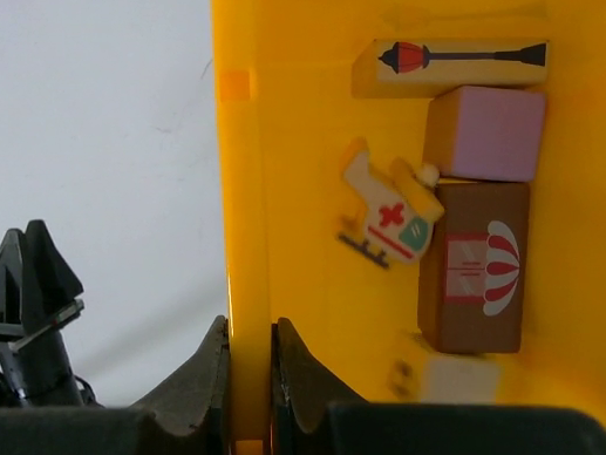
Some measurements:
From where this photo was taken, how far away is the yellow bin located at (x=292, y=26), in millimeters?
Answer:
Approximately 184 mm.
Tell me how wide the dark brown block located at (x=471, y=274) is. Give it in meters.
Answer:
Roughly 0.043 m.
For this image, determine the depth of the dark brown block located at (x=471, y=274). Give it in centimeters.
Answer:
About 20.0 cm.
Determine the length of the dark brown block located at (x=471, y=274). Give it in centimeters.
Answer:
About 7.5 cm.
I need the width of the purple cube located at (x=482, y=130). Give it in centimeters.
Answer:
The purple cube located at (x=482, y=130): about 4.5 cm.
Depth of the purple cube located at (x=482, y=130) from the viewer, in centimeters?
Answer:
Somewhere near 18.6 cm.
